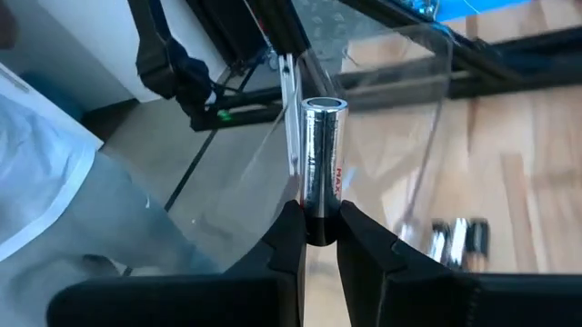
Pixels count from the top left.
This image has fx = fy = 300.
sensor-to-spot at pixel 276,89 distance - 51.7 centimeters
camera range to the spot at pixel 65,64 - 308.4 centimeters
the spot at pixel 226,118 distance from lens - 54.4 centimeters
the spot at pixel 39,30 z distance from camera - 280.6 centimeters
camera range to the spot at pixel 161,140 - 258.0 centimeters
